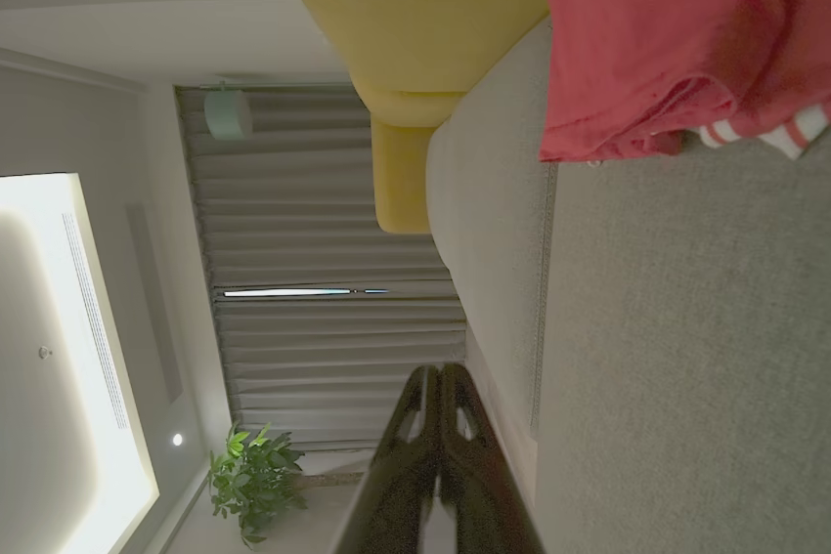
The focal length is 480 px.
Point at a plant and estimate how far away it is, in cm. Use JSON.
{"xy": [253, 471], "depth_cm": 329.4}
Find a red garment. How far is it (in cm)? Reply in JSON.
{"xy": [731, 36], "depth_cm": 12.3}
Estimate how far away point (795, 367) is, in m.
0.141
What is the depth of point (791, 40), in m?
0.121
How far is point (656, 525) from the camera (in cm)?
21.7
